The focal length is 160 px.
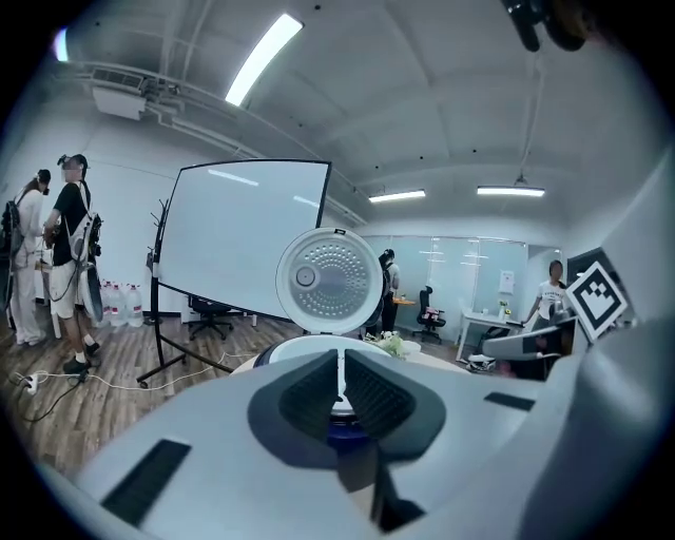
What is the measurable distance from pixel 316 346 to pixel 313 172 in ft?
2.779

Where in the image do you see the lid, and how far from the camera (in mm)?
(329, 281), 393 mm

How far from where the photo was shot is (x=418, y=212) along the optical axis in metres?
3.795

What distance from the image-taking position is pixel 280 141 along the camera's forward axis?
99.20 inches

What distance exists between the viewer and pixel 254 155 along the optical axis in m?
2.039

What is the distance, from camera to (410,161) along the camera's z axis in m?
2.929

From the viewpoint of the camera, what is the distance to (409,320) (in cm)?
359.1

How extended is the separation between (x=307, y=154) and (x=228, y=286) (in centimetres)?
346.9

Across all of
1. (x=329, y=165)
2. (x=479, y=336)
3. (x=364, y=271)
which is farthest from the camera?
(x=479, y=336)

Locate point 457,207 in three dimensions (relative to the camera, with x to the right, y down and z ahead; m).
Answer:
(2.902, -1.586, 3.174)

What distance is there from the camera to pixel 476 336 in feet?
8.176

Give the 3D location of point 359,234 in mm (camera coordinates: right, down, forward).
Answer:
(673, -1190, 4902)

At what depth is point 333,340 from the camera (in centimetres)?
33.5

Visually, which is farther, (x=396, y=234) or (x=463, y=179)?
(x=396, y=234)

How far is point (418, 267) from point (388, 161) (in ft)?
8.509

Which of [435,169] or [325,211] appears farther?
[325,211]

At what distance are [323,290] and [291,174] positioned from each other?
739 mm

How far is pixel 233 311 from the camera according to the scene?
99.30 inches
